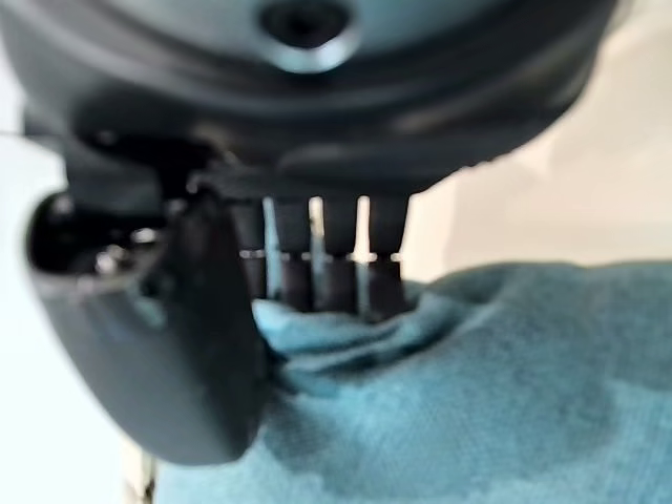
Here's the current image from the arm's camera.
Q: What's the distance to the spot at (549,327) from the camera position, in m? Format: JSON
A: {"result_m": 0.124}
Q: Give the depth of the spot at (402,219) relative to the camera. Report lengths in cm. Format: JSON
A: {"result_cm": 11.9}
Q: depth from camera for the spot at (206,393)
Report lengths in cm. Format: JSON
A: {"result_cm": 8.3}
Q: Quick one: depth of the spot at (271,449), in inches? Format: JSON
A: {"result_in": 4.3}
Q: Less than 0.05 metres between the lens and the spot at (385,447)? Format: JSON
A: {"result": false}
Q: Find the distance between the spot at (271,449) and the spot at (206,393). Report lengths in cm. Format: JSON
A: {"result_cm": 4.1}
